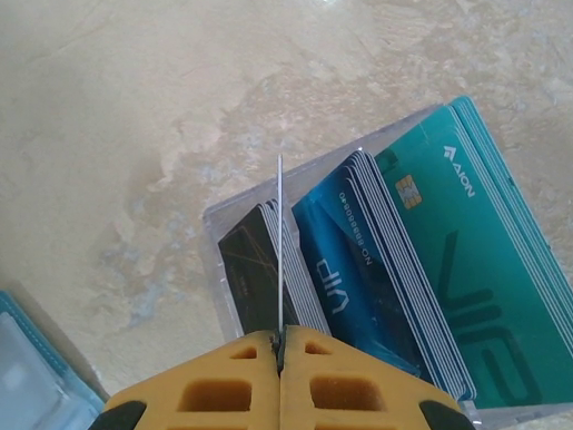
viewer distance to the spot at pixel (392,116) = 22.3 centimeters
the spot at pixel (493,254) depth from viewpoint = 13.7 centimeters
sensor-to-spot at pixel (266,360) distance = 7.8 centimeters
